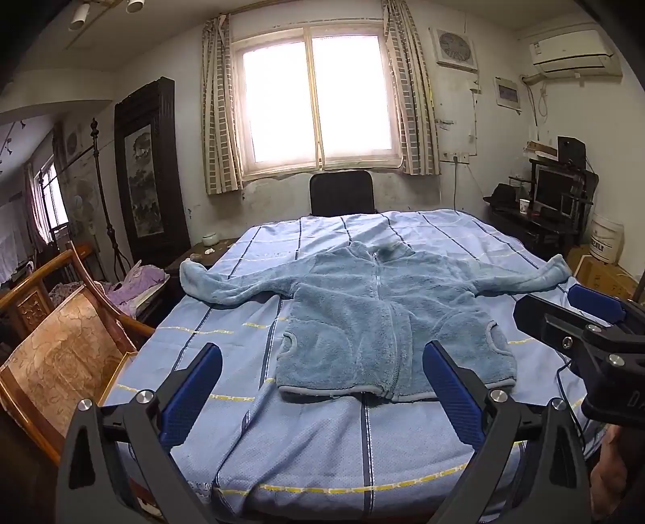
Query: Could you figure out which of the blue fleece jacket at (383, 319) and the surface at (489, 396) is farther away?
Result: blue fleece jacket at (383, 319)
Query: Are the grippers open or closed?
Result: The grippers are open, with their blue-padded jaws spread apart.
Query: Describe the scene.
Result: A fuzzy blue zip-up jacket lies spread out with its sleeves extended in a bedroom. Black grippers with blue pads reach in from the bottom and right. Behind are a bright window with patterned curtains, a dark framed panel, a wooden chair and a wall-mounted air conditioner.
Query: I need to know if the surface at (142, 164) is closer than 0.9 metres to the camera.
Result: no
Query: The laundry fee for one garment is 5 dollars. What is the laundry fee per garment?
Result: 5 dollars
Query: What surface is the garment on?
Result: A bed with a blue striped cover
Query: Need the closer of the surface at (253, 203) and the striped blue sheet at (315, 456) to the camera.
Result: striped blue sheet at (315, 456)
